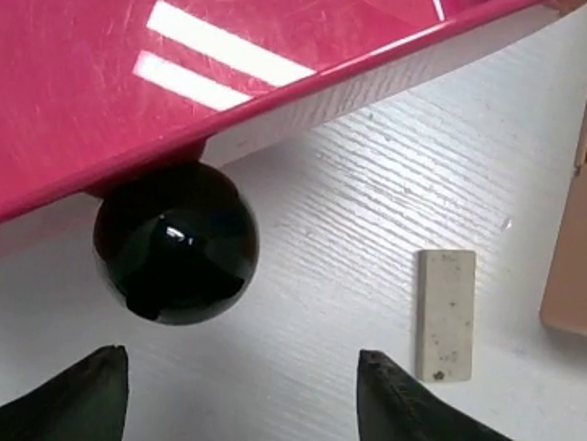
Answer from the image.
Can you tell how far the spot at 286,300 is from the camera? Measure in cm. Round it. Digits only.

26

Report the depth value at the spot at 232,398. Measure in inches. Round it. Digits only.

10

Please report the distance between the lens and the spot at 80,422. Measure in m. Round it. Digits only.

0.11

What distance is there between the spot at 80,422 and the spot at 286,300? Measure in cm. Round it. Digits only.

16

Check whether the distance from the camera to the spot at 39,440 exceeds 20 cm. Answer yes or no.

no

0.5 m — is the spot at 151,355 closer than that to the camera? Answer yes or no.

yes

